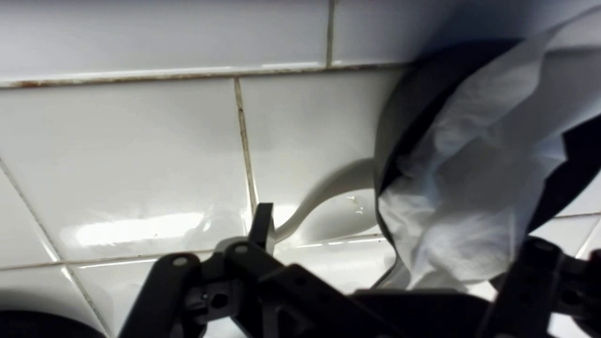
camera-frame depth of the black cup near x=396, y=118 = 14 cm.
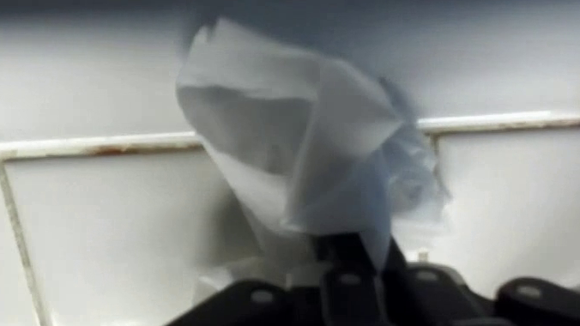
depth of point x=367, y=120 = 15 cm.
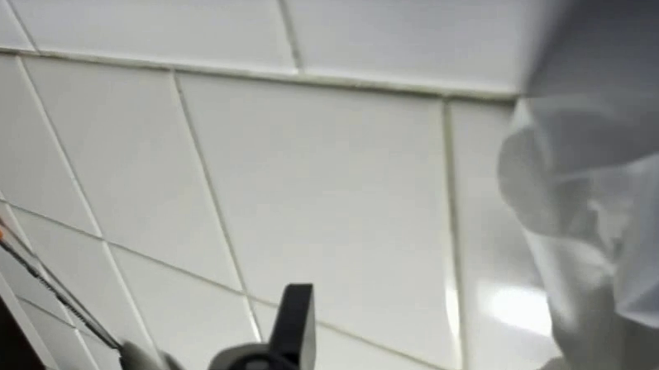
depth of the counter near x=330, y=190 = 20 cm.
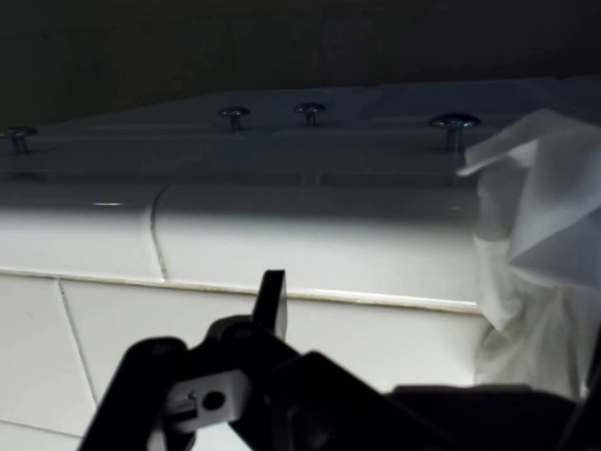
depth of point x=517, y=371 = 15 cm.
